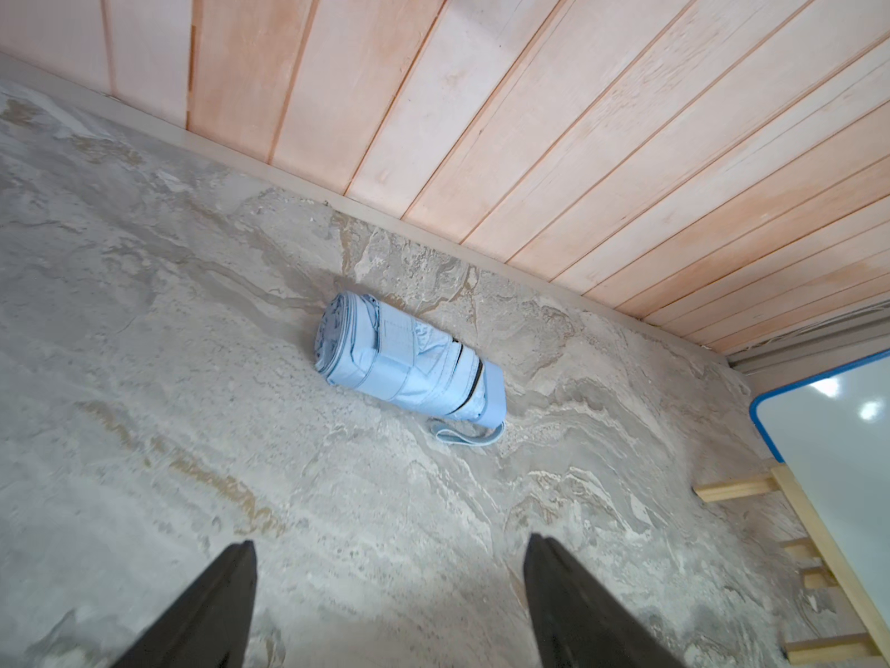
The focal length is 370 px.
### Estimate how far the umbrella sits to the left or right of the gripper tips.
Right: 0.4 inches.

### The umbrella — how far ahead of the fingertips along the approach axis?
5.9 inches.

